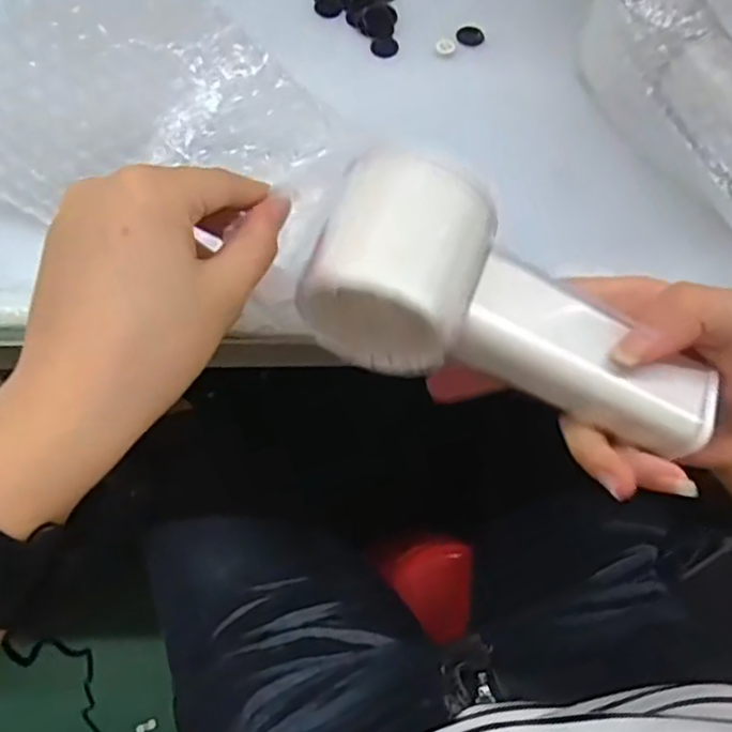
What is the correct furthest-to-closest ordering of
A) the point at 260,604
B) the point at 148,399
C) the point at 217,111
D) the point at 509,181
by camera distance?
the point at 260,604, the point at 509,181, the point at 217,111, the point at 148,399

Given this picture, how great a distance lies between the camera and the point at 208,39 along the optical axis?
11.33 inches

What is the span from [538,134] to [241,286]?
0.20m

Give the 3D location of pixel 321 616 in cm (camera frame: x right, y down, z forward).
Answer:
(-2.9, 16.6, 46.0)

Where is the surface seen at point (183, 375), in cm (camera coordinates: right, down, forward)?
(-5.8, 0.3, 22.0)

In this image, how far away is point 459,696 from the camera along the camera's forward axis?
36.8cm

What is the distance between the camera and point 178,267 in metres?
0.22

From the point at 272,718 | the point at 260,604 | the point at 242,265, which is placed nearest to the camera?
the point at 242,265

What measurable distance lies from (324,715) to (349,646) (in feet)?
0.16

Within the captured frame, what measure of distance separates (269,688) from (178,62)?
0.34m

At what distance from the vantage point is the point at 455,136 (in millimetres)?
364

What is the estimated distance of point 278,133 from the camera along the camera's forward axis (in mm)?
311

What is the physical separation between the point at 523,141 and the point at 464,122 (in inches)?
1.29

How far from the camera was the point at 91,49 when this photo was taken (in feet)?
0.92

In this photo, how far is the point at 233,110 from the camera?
0.968 ft

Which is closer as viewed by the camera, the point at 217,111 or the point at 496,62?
the point at 217,111

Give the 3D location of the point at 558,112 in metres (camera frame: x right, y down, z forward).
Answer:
(0.100, -0.131, 0.360)

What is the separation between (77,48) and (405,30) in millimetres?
182

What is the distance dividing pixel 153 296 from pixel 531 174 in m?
0.22

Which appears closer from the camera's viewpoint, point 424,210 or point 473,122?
point 424,210

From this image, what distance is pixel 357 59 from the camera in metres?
0.38

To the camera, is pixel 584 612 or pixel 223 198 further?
pixel 584 612

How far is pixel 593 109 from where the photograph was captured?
14.09 inches
